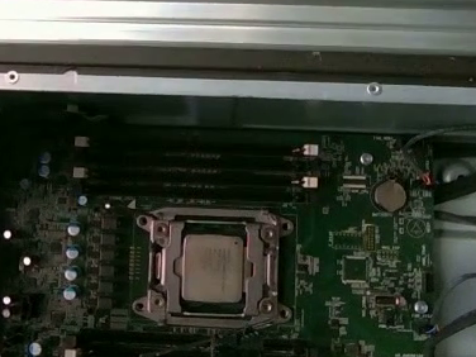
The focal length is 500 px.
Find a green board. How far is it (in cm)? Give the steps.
Location: (353, 258)
Edge pixels: (0, 284), (431, 252)
Size in the image = √((431 - 0)² + (284 - 252)²) = 432 px
True size ≈ 28.3 cm
Distance = focal length · true size / size in the image = 500 · 28.3 / 432 = 32.8 cm
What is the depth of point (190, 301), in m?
0.323
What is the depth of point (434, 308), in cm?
29.6
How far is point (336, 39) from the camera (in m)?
0.365
